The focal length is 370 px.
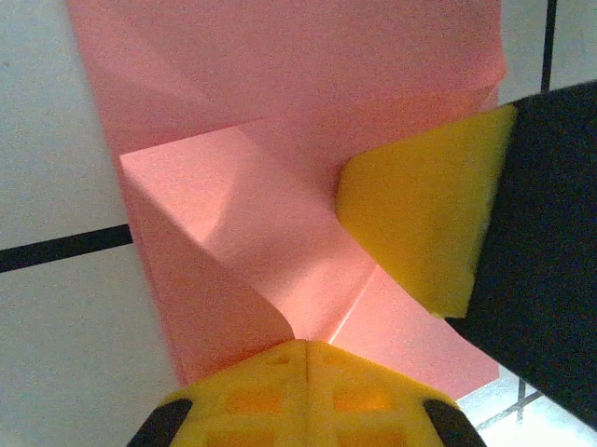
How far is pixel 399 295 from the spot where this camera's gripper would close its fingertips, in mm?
33

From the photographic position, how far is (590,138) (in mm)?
47

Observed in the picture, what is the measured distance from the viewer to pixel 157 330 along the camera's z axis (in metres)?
0.078

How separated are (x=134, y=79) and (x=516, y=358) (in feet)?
0.253

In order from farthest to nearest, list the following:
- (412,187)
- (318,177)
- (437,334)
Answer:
1. (437,334)
2. (318,177)
3. (412,187)

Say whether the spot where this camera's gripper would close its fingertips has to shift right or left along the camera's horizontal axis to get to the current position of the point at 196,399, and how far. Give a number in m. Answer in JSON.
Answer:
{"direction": "left", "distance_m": 0.019}

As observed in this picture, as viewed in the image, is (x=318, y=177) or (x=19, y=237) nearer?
(x=19, y=237)

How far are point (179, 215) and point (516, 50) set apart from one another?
0.100m

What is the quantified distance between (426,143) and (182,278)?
0.055 m

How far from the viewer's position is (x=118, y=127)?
6.7 centimetres

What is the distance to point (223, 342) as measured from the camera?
0.280 ft

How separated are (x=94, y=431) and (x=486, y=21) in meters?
0.135

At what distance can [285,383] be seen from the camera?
0.229ft

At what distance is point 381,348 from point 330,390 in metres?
0.042

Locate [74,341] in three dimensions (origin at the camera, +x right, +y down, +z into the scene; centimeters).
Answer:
(-4.4, 2.3, 7.2)

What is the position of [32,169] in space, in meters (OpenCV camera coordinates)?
(-0.045, -0.010, 0.063)

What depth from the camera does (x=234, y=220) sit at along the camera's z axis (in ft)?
0.261

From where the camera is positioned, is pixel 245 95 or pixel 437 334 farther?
pixel 437 334

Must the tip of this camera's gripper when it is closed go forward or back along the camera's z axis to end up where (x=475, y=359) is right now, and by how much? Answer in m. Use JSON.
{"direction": "forward", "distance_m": 0.032}

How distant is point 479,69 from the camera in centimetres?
9.7

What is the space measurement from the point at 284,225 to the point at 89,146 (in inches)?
1.65

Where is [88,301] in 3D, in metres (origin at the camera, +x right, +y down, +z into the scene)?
(-0.041, 0.015, 0.071)

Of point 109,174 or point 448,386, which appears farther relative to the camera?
point 448,386

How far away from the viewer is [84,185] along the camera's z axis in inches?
2.62

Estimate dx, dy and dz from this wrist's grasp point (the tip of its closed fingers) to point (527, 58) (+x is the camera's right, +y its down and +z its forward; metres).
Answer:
(0.064, -0.082, 0.009)

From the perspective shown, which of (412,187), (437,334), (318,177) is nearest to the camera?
(412,187)

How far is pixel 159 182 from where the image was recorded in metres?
0.072
